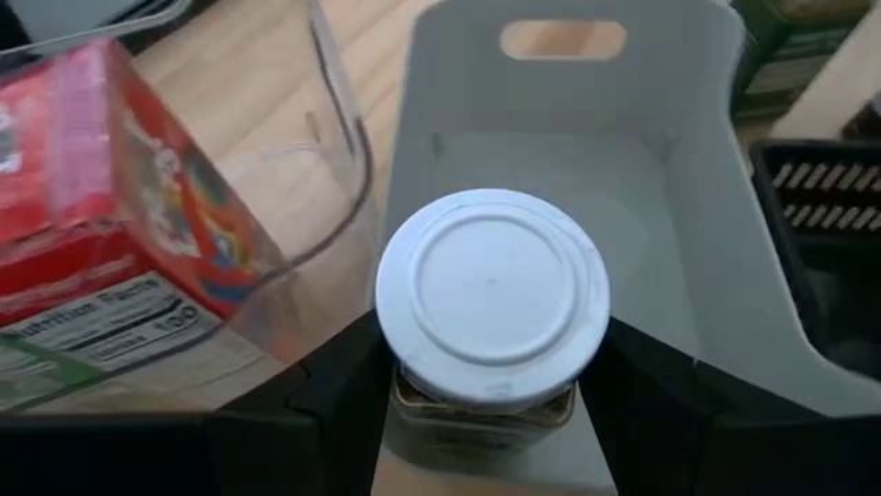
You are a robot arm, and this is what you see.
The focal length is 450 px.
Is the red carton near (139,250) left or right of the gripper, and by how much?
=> left 79 millimetres
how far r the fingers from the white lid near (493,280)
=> 30 millimetres
